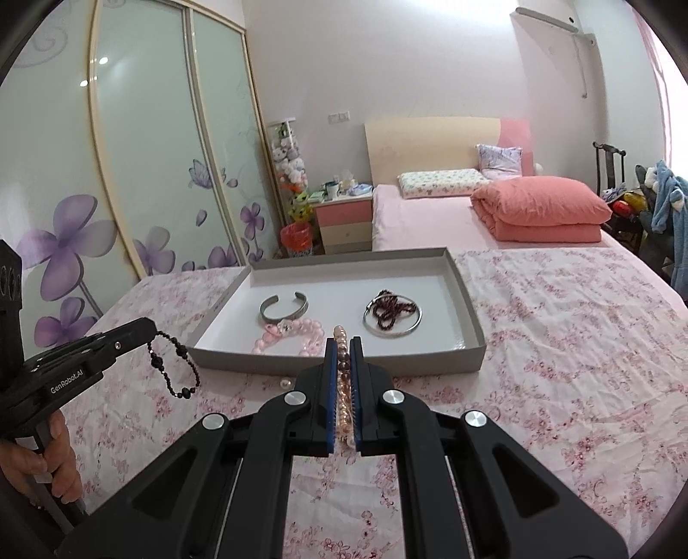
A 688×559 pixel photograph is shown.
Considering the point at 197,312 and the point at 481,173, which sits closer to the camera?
the point at 197,312

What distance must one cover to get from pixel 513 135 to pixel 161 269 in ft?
8.866

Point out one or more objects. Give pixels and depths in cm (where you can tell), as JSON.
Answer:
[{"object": "grey tray", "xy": [469, 310], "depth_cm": 26.3}, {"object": "black bead bracelet", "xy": [174, 366]}, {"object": "floral bedspread", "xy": [559, 344], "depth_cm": 21.5}]

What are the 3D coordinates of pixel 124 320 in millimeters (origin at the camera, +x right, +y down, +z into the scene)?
(-463, 87, 413)

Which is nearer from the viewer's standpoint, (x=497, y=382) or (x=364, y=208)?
(x=497, y=382)

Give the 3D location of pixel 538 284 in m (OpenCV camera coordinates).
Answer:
(0.283, 0.007, 0.310)

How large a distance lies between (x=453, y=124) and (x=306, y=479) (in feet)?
7.727

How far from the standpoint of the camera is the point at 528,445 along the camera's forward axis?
141mm

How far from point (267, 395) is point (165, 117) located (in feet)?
4.916

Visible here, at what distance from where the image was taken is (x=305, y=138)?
2.072m

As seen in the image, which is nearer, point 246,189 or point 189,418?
point 189,418

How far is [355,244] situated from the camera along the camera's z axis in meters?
2.133

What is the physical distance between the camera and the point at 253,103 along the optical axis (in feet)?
6.075

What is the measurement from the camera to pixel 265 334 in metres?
0.304

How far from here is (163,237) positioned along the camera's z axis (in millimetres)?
1062

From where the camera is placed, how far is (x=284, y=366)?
0.247 m

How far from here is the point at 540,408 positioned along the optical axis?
0.165m

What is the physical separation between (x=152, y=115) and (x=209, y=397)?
55.42 inches
